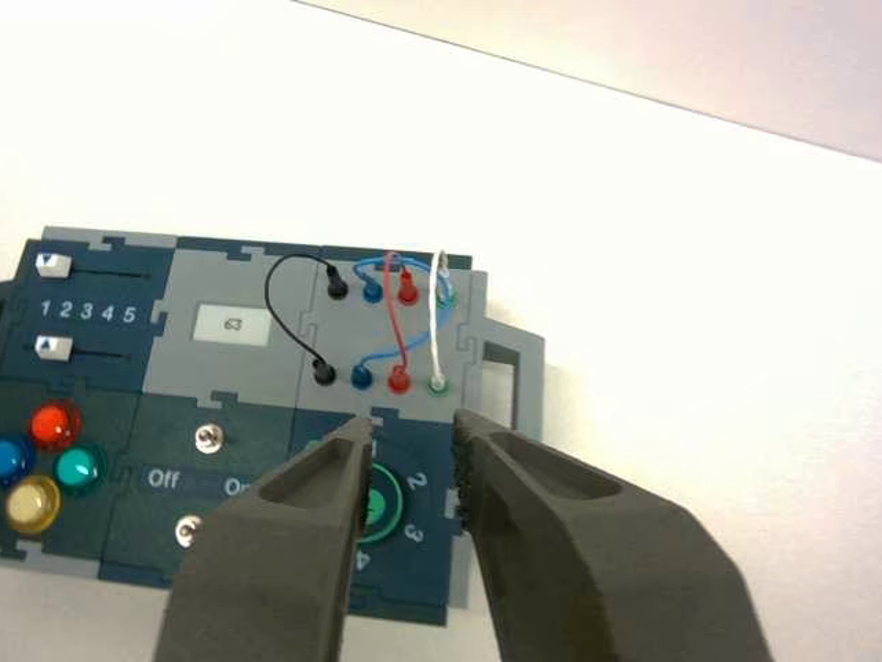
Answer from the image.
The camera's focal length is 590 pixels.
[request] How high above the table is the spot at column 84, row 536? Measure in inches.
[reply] Its height is 3.2 in.
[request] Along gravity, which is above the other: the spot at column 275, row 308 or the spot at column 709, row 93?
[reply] The spot at column 275, row 308 is higher.
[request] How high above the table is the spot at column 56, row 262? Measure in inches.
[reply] Its height is 3.7 in.
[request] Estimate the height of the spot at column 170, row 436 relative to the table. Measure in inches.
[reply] It's 3.2 in up.
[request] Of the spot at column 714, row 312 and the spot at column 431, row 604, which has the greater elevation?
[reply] It's the spot at column 431, row 604.
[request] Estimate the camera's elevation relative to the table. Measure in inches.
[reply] It's 17.0 in up.
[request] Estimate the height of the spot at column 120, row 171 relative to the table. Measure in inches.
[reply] It's 0.0 in up.
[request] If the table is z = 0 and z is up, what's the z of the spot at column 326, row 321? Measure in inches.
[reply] It's 3.3 in up.
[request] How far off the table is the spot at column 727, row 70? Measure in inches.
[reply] Its height is 1.9 in.
